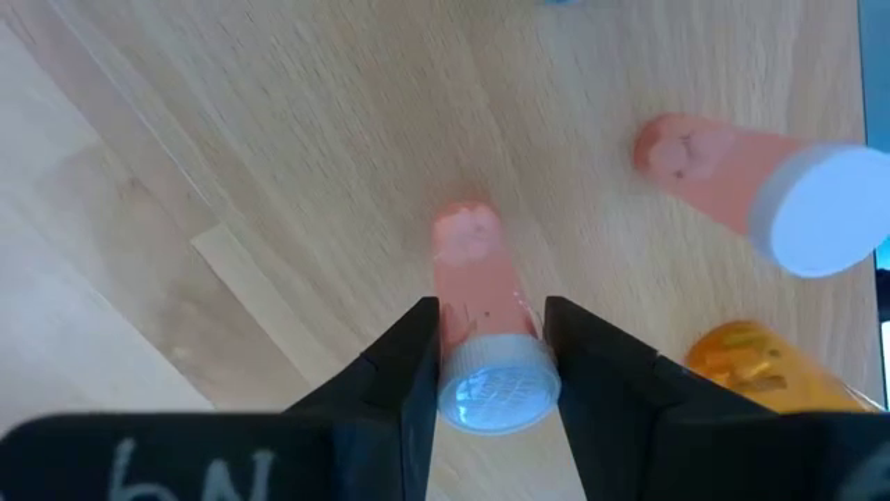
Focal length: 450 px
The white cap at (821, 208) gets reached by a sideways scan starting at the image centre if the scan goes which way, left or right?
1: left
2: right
2
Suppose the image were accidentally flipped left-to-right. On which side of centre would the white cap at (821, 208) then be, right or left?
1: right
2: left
2
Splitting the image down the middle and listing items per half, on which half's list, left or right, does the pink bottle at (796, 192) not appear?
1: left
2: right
1
